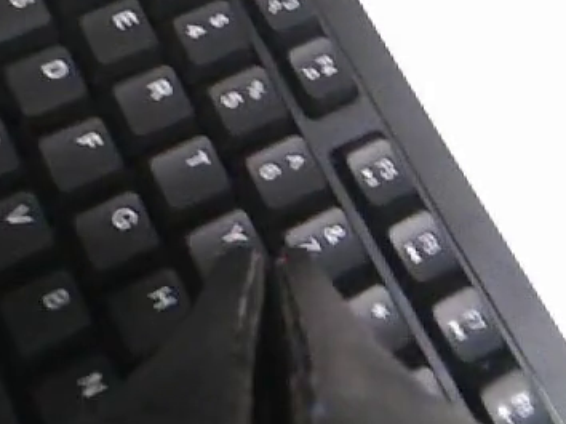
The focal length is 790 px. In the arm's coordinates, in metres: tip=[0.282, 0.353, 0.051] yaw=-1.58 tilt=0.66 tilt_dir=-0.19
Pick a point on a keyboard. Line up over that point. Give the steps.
Keyboard: pixel (66, 58)
Going straight down, the gripper lands at: (226, 351)
Offset right in the picture ~ -0.038 m
Offset up in the picture ~ 0.063 m
Picture right, in the arm's axes = (cos(yaw), sin(yaw)) = (cos(-1.58), sin(-1.58)) = (-0.009, -1.000)
Picture up, in the arm's axes = (-sin(yaw), cos(yaw)) = (1.000, -0.009)
Move = offset right * picture right + offset up * picture up = -0.038 * (-0.009, -1.000) + 0.063 * (1.000, -0.009) = (0.063, 0.037) m
Goal = tip + move = (0.282, 0.353) + (0.063, 0.037) = (0.345, 0.390) m
Length of the move = sqrt(0.063**2 + 0.037**2) = 0.073 m
Lined up to begin with (within 0.02 m)? 0.073 >= 0.02, so no
